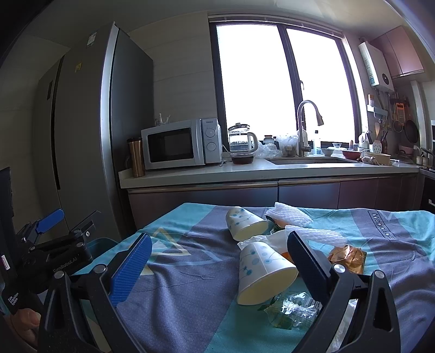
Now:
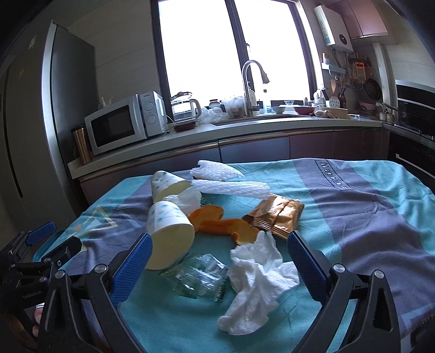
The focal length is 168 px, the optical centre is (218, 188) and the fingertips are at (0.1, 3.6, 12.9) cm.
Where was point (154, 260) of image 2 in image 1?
[247, 296]
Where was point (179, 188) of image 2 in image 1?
[259, 228]
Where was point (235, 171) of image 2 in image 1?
[308, 218]
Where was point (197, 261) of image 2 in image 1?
[296, 298]
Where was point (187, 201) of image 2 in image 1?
[276, 243]
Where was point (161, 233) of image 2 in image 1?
[273, 274]
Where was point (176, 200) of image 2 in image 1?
[267, 241]
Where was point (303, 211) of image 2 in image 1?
[366, 258]
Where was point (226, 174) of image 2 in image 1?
[303, 220]
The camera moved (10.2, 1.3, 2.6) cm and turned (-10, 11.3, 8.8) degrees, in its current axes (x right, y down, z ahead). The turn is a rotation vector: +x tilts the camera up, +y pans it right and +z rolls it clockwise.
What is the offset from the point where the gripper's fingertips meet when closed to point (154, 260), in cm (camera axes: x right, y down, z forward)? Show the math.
In image 1: (247, 296)
Lens distortion: too large to triangulate
Estimated depth: about 18.0 cm
Right of the camera: about -7.9 cm
Down from the camera: about 8.8 cm
Offset = (right, down, depth) - fingertips = (-7.9, 8.8, 18.0) - (0.1, 3.6, 12.9) = (-8.0, 5.2, 5.1) cm
Between the fingers? no
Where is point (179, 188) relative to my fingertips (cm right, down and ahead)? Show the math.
In image 1: (259, 228)
Lens distortion: small
Without the rotation = (259, 228) rotated by (10, -11.3, -8.8) degrees = (228, 193)
Shift in x = 228 - 179 = 49 px
Pixels from centre = 228 - 218 = 10 px
Depth = (focal length * move right - pixels from centre * move ahead) / shift = (168 * 10.2 - 10 * 2.6) / 49 = (1713.6 - 26) / 49 = 1687.6 / 49 = 34.4 cm
Right of the camera: about -8.2 cm
Down from the camera: about 0.2 cm
Offset = (right, down, depth) - fingertips = (-8.2, 0.2, 34.4) - (0.1, 3.6, 12.9) = (-8.3, -3.4, 21.5) cm
Between the fingers? no
